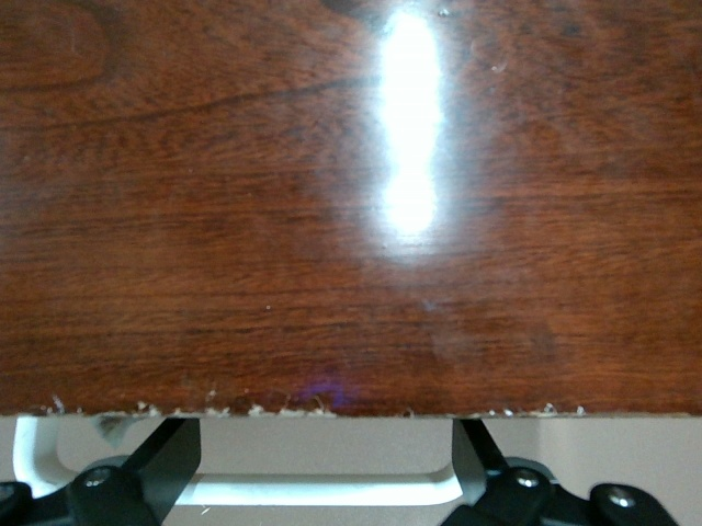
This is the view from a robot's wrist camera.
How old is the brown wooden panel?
I can't tell its age from the photo.
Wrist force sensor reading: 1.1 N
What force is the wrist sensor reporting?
1.1 N
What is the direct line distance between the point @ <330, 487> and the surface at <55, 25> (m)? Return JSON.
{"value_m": 0.169}
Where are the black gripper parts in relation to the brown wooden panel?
They are just below the bottom edge of the wooden panel in the photo.
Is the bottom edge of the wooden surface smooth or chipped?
Rough and chipped
